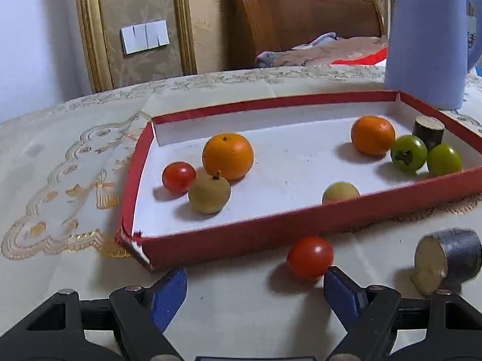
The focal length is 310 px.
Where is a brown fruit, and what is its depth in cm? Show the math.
Position in the image: (209, 191)
Edges: (190, 186), (227, 201)
Span in pixels = √((227 − 190)² + (201 − 186)²) = 40 px
Real span ≈ 2.8 cm
Depth = focal length × real span / span in pixels = 310 × 2.8 / 40 = 21.7 cm
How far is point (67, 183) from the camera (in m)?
0.277
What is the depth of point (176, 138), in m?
0.320
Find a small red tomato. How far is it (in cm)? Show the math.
Position in the image: (179, 177)
Edges: (168, 190), (186, 162)
Span in pixels = √((186 − 168)² + (190 − 162)²) = 33 px
Real span ≈ 2.6 cm
Depth = focal length × real span / span in pixels = 310 × 2.6 / 33 = 24.4 cm
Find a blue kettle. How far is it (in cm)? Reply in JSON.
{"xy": [426, 36], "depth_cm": 36.9}
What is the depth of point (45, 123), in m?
0.468
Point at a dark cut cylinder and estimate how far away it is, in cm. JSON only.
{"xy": [449, 256], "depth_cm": 13.5}
